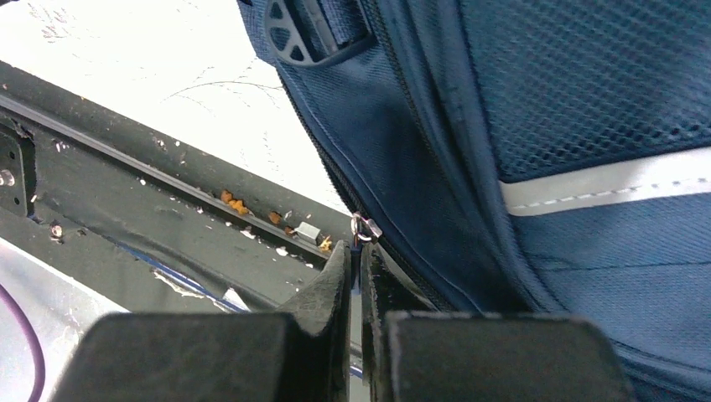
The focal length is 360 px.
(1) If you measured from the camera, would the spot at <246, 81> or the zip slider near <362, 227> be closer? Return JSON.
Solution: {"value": "zip slider near <362, 227>"}
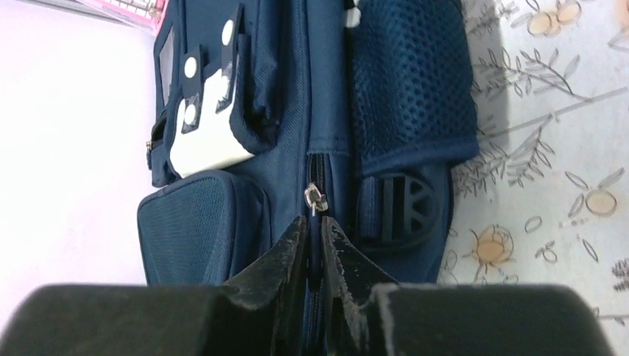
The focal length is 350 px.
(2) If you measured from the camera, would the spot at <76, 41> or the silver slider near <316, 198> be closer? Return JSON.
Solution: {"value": "silver slider near <316, 198>"}
